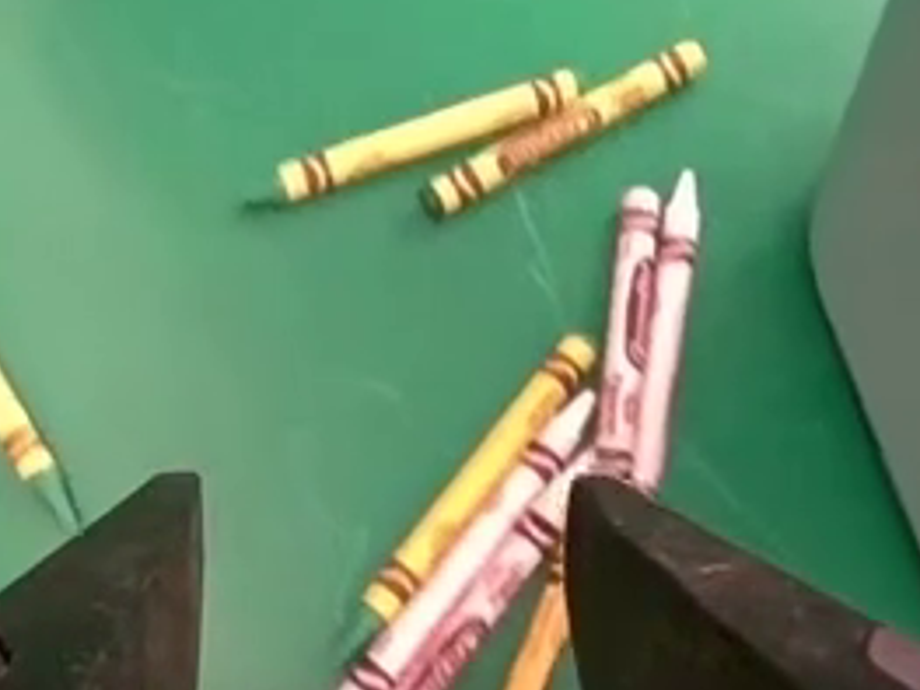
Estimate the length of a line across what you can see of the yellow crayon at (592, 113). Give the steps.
Real size ≈ 8.2 cm
Edge pixels: (424, 206), (703, 53)
Size in pixels = √((703 - 424)² + (206 - 53)²) = 318 px
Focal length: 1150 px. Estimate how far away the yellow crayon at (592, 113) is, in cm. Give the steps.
Depth = focal length × real size / size in pixels = 1150 × 8.2 / 318 = 29.7 cm
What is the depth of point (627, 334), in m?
0.259
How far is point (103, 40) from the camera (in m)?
0.305
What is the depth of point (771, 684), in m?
0.071
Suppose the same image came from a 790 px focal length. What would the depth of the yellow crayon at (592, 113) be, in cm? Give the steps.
Depth = focal length × real size / size in pixels = 790 × 8.2 / 318 = 20.4 cm
